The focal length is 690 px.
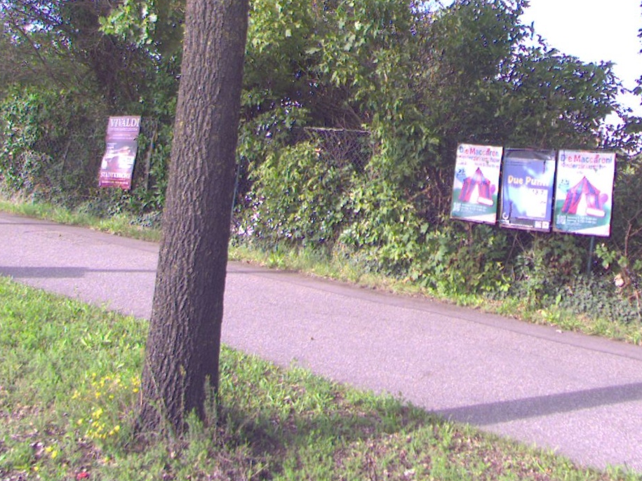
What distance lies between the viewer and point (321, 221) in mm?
9333

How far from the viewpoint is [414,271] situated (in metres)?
8.34

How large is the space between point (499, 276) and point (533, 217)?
757 millimetres

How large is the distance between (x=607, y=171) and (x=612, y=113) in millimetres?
1092

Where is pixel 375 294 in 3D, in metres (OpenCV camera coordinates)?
(0.64, 0.59, 7.94)

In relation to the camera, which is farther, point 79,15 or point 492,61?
point 79,15

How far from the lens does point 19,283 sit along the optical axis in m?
6.73

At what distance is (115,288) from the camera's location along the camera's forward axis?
7.08 m

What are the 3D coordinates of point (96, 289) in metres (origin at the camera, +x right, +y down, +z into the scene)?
(-2.15, 0.45, 7.00)

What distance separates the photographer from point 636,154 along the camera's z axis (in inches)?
295

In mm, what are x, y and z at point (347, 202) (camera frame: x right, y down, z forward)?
(366, -484, 9025)

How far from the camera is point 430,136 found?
26.2 ft

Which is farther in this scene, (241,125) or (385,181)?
(385,181)

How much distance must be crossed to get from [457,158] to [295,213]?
233 cm

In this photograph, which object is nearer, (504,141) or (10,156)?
(504,141)

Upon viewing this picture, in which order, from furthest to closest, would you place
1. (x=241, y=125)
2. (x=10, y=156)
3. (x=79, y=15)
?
(x=10, y=156) → (x=79, y=15) → (x=241, y=125)

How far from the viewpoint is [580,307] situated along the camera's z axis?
7.11 m

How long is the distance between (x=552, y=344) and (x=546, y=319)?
954mm

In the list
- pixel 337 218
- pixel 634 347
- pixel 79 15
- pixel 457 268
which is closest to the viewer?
pixel 634 347

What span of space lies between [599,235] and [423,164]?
2.26m

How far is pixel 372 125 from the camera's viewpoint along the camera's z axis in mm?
10012

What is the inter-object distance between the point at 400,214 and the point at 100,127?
21.0ft

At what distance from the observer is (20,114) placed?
13.8m
